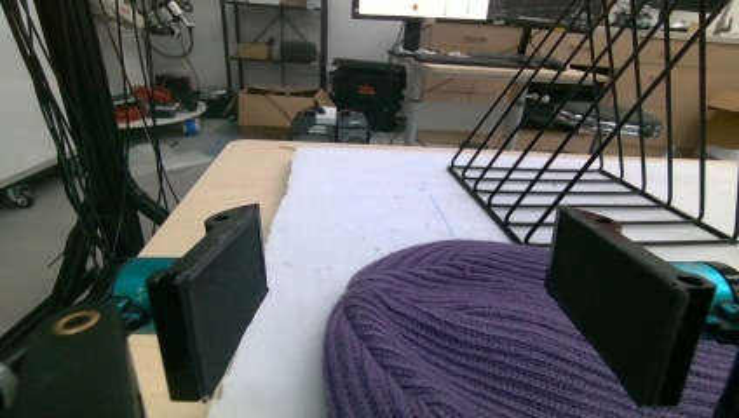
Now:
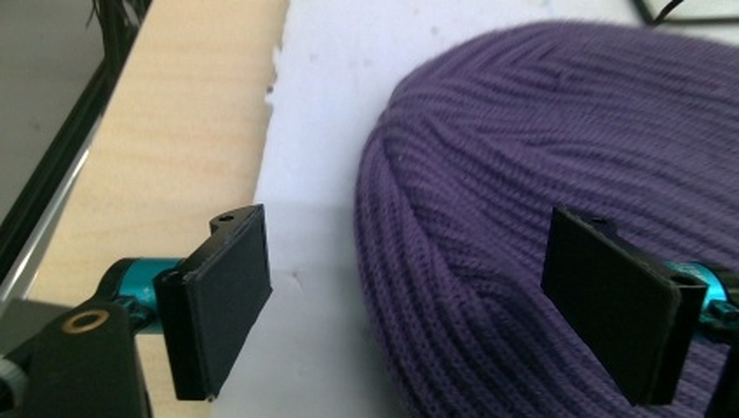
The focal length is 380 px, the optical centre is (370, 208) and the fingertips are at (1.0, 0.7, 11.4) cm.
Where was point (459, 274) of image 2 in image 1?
[409, 392]
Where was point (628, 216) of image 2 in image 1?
[527, 352]
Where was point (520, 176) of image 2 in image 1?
[447, 329]
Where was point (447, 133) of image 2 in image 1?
[391, 302]
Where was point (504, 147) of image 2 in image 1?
[433, 311]
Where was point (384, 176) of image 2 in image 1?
[346, 330]
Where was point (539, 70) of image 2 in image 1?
[450, 265]
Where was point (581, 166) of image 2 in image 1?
[488, 321]
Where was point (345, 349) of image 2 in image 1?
out of view
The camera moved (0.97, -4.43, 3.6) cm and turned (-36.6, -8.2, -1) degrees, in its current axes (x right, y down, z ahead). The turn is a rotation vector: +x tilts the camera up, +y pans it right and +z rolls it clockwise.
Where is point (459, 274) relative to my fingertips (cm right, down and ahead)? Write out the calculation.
Same point in image 1: (409, 392)
Lens distortion: small
Without the rotation = (409, 392) rotated by (36.6, 8.2, 1) degrees = (460, 138)
Parallax in y = 138 - 274 = -136 px
Pixels from centre = 138 - 208 = -70 px
Depth = (focal length * move down - pixels from centre * move ahead) / parallax = (380 * (-4.43) - (-70) * 3.6) / (-136) = (-1683.4 - (-252)) / (-136) = -1431.4 / (-136) = 10.5 cm
Right of the camera = (x - centre x) * depth / focal length = (459 - 370) * 10.5 / 380 = 2.5 cm
Down from the camera = (y - centre y) * depth / focal length = (274 - 208) * 10.5 / 380 = 1.8 cm
Offset = (right, down, depth) - fingertips = (2.5, 1.8, 10.5) - (1.0, 0.7, 11.4) = (1.5, 1.1, -0.9) cm
Between the fingers? yes
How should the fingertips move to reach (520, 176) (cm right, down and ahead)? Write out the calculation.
Same point in image 1: (447, 329)
Lens distortion: small
Without the rotation = (447, 329) rotated by (36.6, 8.2, 1) degrees = (508, 79)
Parallax in y = 79 - 176 = -97 px
Pixels from centre = 79 - 208 = -129 px
Depth = (focal length * move down - pixels from centre * move ahead) / parallax = (380 * (-4.43) - (-129) * 3.6) / (-97) = (-1683.4 - (-464.4)) / (-97) = -1219 / (-97) = 12.6 cm
Right of the camera = (x - centre x) * depth / focal length = (520 - 370) * 12.6 / 380 = 5.0 cm
Down from the camera = (y - centre y) * depth / focal length = (176 - 208) * 12.6 / 380 = -1.1 cm
Offset = (right, down, depth) - fingertips = (5.0, -1.1, 12.6) - (1.0, 0.7, 11.4) = (4.0, -1.8, 1.2) cm
Between the fingers? no
